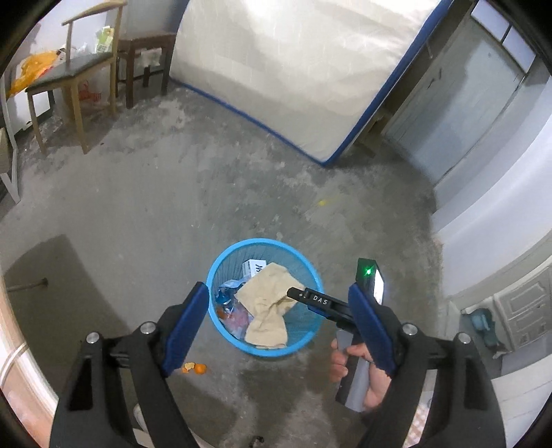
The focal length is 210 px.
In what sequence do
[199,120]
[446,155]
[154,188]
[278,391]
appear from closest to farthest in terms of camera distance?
[278,391]
[154,188]
[199,120]
[446,155]

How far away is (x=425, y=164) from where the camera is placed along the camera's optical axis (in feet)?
5.847

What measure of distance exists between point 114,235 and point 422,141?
251.1 cm

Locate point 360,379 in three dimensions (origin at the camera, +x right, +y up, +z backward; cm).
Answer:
(11.1, -19.3, -21.6)

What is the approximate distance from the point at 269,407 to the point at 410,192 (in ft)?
5.662

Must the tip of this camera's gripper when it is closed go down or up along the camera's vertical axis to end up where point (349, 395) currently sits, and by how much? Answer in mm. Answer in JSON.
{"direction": "down", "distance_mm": 178}

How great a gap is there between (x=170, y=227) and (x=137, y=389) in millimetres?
676

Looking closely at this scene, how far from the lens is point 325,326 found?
660 mm

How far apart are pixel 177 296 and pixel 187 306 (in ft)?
1.744

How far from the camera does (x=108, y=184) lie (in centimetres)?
62.1

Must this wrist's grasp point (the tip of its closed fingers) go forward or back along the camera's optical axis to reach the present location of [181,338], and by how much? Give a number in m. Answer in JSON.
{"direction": "back", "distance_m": 0.049}

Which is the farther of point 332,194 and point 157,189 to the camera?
point 332,194

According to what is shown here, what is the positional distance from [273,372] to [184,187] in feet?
2.317

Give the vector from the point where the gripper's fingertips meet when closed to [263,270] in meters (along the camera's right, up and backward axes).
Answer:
(-0.030, -0.055, -0.366)

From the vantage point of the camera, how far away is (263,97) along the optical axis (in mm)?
1011

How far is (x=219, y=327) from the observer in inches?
13.95

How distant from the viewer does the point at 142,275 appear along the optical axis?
1.757 ft

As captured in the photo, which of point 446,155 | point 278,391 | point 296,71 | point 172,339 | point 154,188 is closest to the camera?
point 172,339

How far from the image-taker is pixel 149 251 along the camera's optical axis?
1.900 feet

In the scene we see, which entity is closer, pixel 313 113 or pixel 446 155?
pixel 313 113

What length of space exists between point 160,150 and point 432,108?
2.300 metres

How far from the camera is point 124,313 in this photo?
1.503 ft

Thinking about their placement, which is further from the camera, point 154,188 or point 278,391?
point 154,188

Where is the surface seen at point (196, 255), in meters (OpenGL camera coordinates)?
(-0.248, -0.071, -0.634)

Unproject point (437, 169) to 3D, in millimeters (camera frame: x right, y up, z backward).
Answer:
(1724, 676, -1725)

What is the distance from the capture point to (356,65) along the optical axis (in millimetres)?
704

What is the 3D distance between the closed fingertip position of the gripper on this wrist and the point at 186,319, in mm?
59
